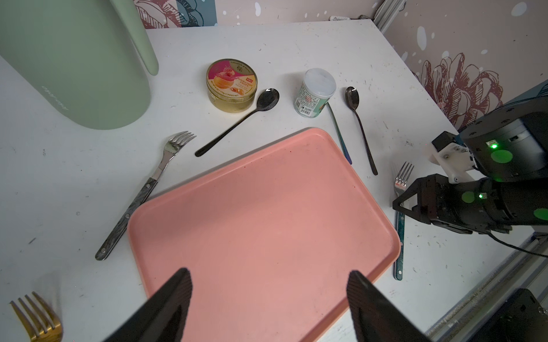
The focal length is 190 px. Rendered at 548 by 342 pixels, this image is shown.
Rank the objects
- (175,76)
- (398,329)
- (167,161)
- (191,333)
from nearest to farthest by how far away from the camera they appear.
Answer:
1. (398,329)
2. (191,333)
3. (167,161)
4. (175,76)

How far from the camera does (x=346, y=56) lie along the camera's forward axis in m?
0.547

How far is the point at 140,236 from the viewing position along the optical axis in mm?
272

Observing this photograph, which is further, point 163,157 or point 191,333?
point 163,157

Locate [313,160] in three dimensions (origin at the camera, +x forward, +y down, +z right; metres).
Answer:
(0.387, -0.020, 0.078)

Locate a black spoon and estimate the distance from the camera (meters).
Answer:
[359,124], 0.457 meters

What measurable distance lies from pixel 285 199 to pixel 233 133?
0.153 m

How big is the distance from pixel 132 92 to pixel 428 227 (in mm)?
576

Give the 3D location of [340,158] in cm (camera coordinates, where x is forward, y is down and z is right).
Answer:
(40.2, -2.4, 13.7)

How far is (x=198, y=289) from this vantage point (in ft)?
0.870

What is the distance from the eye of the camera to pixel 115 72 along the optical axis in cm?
25.0

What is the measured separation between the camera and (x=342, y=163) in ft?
1.313

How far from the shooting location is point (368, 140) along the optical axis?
1.459 feet

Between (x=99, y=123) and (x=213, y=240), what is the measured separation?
9.72 inches

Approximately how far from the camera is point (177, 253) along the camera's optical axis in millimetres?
274

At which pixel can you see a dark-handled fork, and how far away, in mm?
(147,184), 289 mm

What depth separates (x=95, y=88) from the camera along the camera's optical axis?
0.803ft

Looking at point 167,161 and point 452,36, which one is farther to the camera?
point 452,36

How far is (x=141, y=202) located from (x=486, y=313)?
599mm
